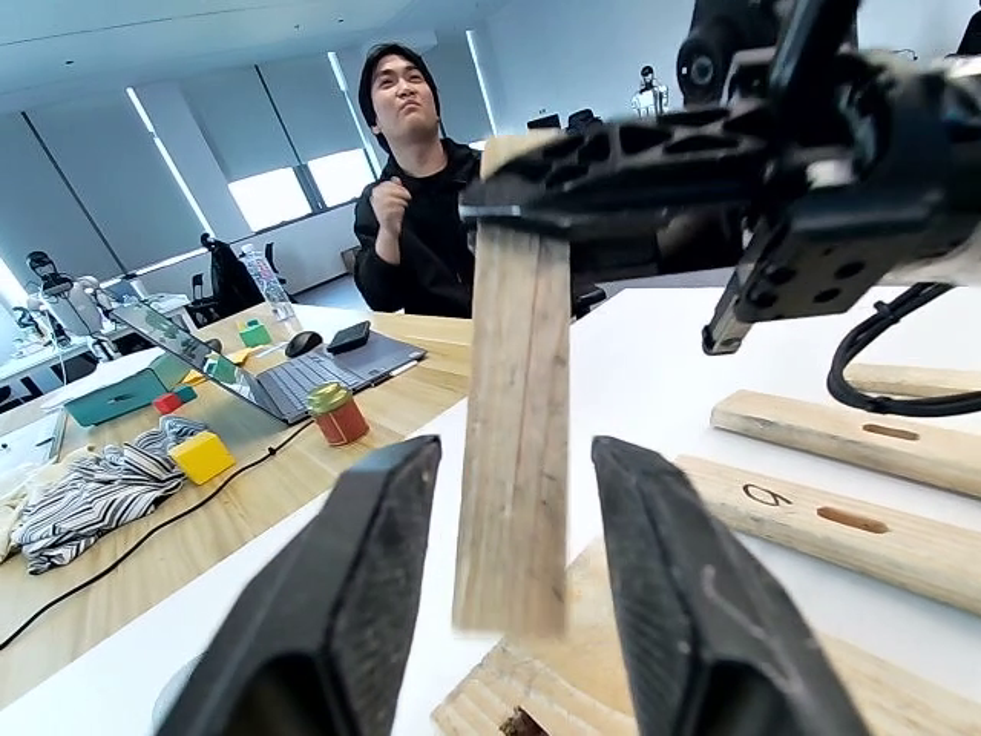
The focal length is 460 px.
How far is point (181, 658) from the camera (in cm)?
32.9
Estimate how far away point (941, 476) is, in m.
0.268
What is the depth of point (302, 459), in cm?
56.9
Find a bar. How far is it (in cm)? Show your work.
Location: (514, 445)
Edges: (507, 632), (533, 235)
Span in the image = √((533 − 507)² + (632 − 235)²) = 398 px
Physical span ≈ 9.9 cm
Depth = focal length × physical span ÷ span in the image = 460 × 9.9 ÷ 398 = 11.4 cm
